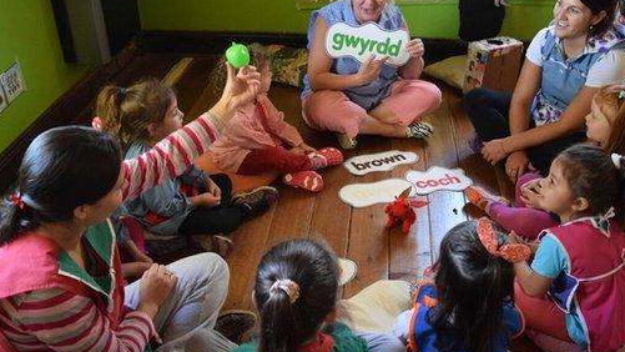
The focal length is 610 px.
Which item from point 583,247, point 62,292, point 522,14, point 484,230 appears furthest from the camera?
point 522,14

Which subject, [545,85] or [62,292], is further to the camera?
[545,85]

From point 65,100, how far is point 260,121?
955mm

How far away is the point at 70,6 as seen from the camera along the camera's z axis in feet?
8.58

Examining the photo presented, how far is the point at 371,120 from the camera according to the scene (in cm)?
251

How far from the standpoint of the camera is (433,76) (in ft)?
10.0

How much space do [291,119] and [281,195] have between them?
63cm

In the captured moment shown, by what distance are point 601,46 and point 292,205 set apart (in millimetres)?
1163

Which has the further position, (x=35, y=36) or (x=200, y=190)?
(x=35, y=36)

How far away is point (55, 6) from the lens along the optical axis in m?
2.60

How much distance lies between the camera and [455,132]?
8.62ft

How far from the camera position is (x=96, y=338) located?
1.04 metres

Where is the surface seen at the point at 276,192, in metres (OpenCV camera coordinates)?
(-0.13, 0.06, 2.16)

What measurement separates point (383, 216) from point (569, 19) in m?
0.89

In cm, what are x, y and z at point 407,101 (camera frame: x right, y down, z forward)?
(39, -31, 253)

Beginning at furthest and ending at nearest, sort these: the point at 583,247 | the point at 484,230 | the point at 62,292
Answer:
the point at 583,247 > the point at 484,230 > the point at 62,292

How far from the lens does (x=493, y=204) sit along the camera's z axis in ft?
6.71

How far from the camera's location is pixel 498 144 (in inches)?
90.8

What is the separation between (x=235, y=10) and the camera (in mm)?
3238

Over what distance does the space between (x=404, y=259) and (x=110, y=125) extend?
3.14 ft

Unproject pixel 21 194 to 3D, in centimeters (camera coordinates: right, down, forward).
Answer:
(-48, 3, 100)

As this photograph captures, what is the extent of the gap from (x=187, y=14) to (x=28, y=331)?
8.38 feet

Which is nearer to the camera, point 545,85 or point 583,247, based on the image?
point 583,247
